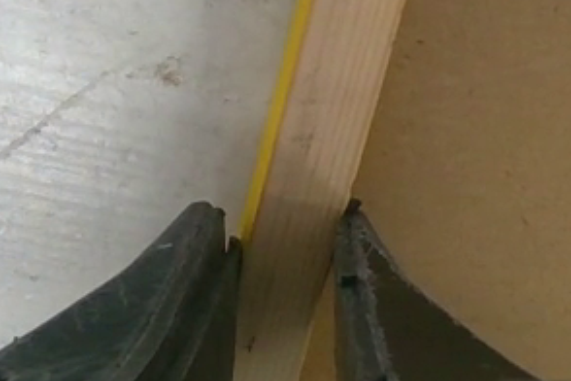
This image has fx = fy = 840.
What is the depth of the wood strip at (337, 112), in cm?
13.8
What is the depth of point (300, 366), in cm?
15.3
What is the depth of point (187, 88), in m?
0.154
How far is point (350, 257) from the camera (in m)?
0.120
